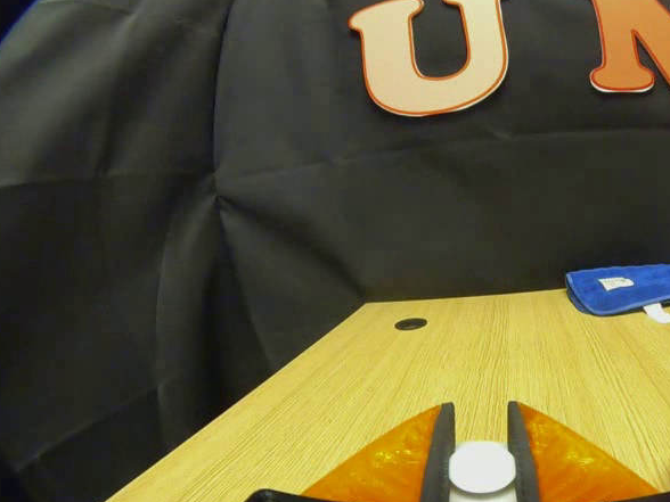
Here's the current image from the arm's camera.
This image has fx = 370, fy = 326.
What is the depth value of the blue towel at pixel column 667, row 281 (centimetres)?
38.8 cm from the camera.
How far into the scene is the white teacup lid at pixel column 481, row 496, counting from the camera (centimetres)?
It's 8.0 cm away.
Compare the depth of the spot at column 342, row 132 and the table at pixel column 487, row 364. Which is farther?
My answer is the spot at column 342, row 132.
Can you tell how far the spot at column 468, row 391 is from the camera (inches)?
It's roughly 13.0 in from the lens.
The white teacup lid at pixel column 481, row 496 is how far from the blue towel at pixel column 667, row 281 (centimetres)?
About 56.1 cm.
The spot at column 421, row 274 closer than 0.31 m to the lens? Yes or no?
No.
